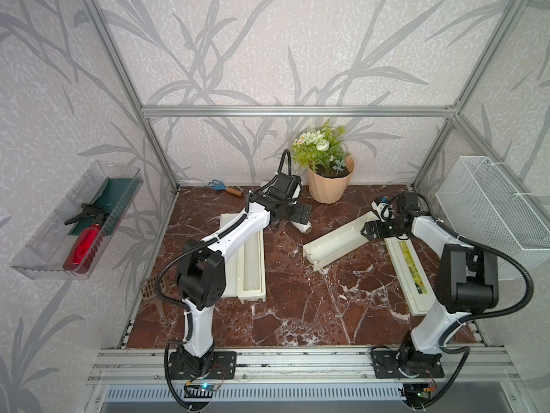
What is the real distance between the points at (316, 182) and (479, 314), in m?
0.676
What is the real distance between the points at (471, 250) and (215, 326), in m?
0.748
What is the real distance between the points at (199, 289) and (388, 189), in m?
1.014
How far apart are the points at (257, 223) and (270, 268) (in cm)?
39.9
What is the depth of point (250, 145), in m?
1.105
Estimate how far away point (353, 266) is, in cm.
96.3
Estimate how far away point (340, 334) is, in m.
0.810
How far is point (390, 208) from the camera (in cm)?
87.2
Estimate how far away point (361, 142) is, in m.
1.099
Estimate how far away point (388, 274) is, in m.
0.941
